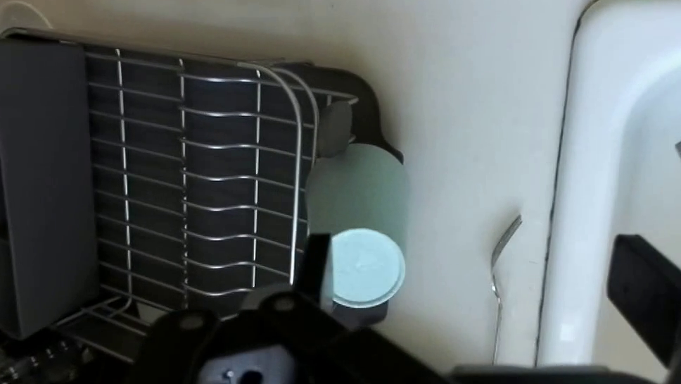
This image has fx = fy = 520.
closer to camera: the point at (625,308) or the point at (421,15)?
the point at (625,308)
Distance from the point at (243,45) to the point at (421,15) in mm?
~189 millimetres
Camera-to-point at (284,156) range in mm?
~493 millimetres
